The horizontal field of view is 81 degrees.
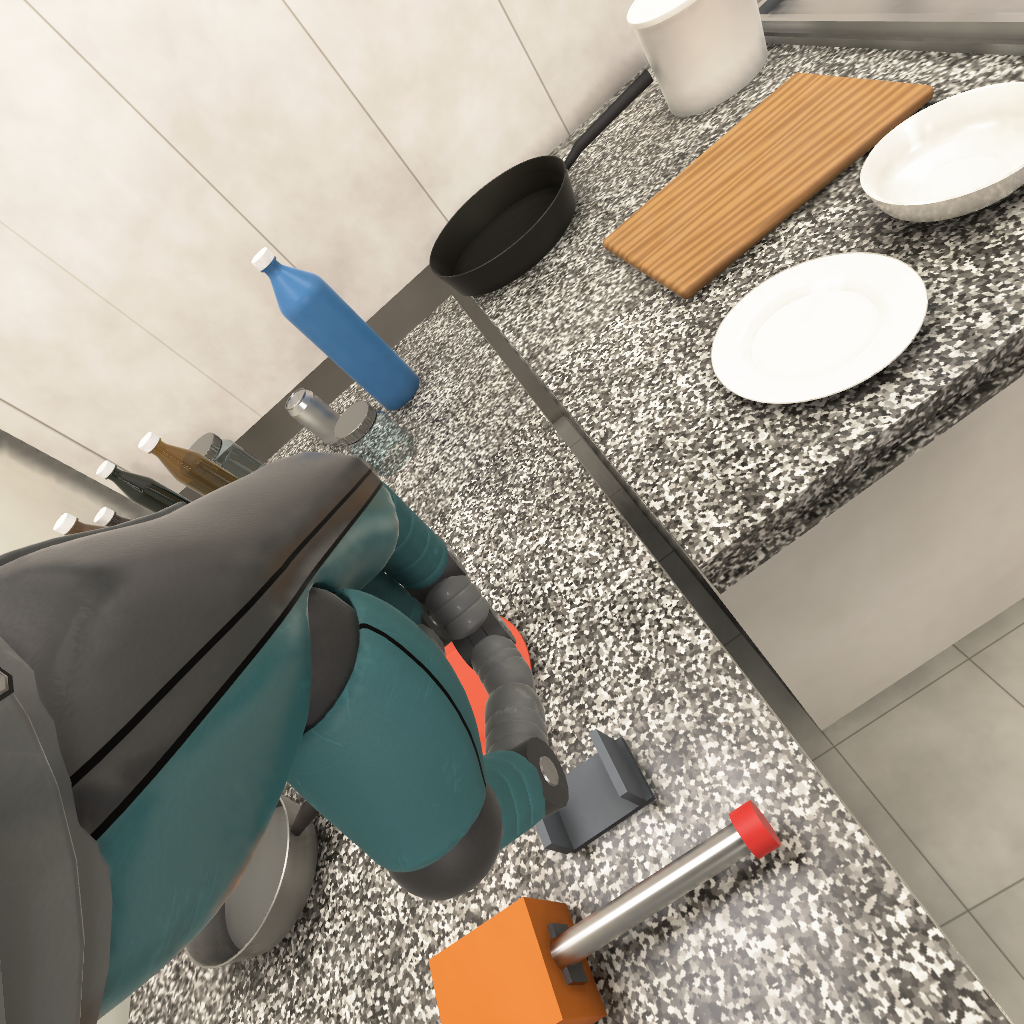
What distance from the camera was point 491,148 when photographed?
1.209 metres

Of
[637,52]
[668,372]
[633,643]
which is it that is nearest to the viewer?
[633,643]

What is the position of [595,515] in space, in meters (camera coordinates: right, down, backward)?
(0.102, 0.004, -0.734)

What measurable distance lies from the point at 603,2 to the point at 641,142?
1.037 feet

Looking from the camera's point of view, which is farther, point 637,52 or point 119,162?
point 637,52

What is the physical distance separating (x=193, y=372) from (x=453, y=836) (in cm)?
139.8

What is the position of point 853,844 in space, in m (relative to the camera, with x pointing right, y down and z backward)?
(0.246, 0.240, -0.435)

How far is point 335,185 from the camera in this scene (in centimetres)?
115.8

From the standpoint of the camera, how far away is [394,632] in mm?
92

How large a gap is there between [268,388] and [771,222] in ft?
3.487

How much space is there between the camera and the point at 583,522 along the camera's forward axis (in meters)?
0.739

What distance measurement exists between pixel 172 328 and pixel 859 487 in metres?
1.250

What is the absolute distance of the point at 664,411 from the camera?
2.265ft

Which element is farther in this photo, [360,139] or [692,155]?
[360,139]

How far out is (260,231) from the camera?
116.3cm

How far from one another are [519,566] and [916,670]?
3.019 feet

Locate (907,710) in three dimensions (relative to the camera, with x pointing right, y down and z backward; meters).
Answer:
(0.758, 0.380, -1.155)

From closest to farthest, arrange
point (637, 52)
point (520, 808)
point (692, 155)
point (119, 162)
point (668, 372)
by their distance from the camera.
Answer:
point (520, 808), point (668, 372), point (692, 155), point (119, 162), point (637, 52)

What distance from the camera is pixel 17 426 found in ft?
4.028

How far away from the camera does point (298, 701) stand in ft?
0.244

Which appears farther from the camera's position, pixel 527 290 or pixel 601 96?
pixel 601 96

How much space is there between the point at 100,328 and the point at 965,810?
71.18 inches

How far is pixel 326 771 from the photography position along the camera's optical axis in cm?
8.6
